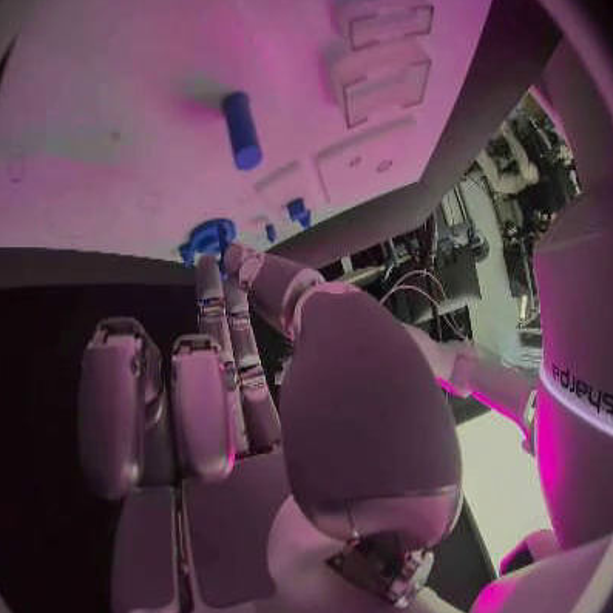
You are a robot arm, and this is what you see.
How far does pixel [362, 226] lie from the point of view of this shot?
Roughly 46.6 centimeters from the viewpoint.
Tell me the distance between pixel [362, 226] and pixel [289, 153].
It's about 32.6 centimeters.
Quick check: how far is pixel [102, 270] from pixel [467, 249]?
About 185.1 centimeters, straight-line.
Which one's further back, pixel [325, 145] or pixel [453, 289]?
Pixel [453, 289], I'd say.
